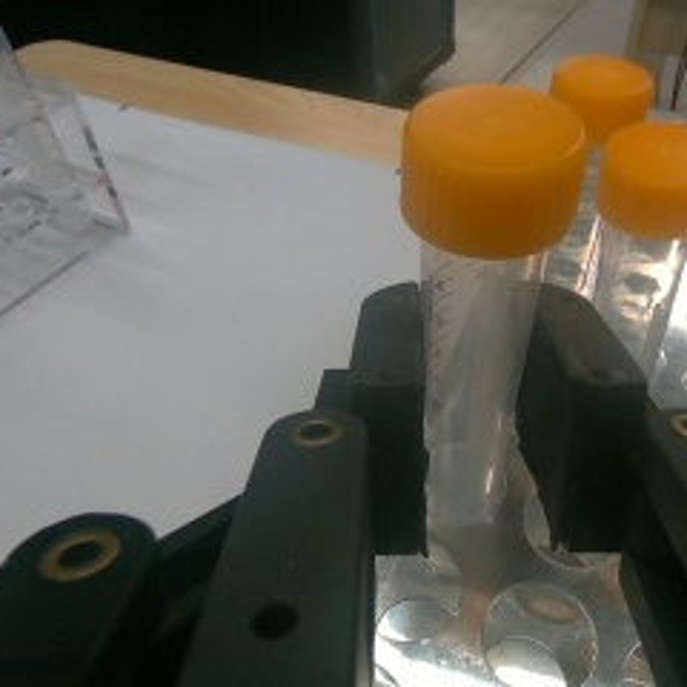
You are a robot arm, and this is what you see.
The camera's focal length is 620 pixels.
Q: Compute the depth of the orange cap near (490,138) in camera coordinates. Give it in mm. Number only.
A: 59
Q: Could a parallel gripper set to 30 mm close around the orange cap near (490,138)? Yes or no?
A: yes
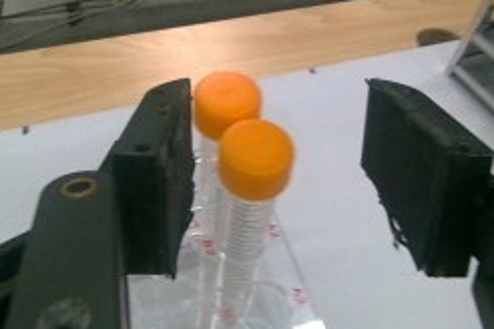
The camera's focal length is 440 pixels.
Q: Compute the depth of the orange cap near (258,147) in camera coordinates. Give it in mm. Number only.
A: 106
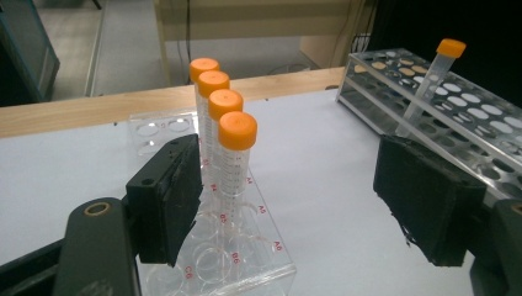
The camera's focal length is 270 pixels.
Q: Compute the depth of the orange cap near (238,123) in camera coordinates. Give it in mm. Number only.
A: 139
